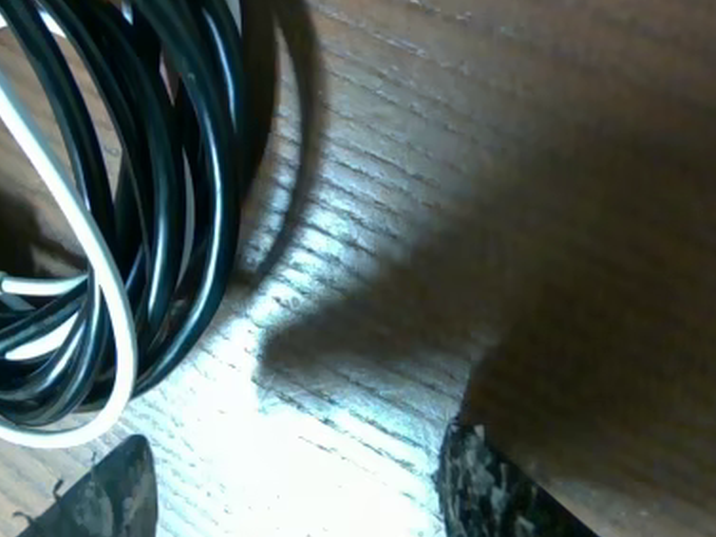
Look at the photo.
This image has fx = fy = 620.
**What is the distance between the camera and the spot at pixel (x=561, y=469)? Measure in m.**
approximately 0.098m

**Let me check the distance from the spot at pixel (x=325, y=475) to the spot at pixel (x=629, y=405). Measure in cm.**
approximately 5.1cm

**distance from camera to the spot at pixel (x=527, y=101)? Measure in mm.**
approximately 86mm

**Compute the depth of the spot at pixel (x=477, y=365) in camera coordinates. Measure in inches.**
approximately 3.8in

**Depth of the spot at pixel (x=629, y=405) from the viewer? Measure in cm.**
approximately 9.2cm

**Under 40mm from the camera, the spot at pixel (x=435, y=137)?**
no

